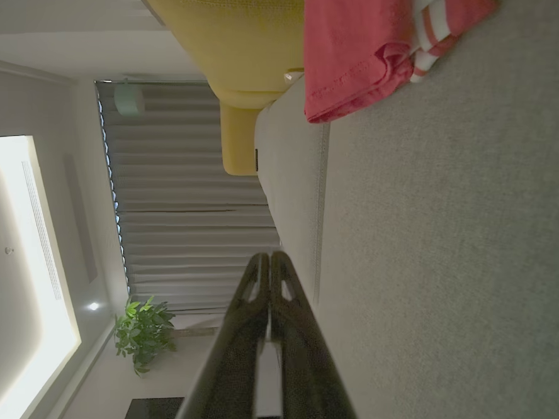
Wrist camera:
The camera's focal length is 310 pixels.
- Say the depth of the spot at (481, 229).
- 14.8 centimetres
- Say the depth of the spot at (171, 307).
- 417.1 centimetres
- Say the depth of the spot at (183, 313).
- 418.1 centimetres
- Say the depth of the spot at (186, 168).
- 375.5 centimetres
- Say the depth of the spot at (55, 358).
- 255.1 centimetres
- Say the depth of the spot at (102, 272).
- 377.6 centimetres
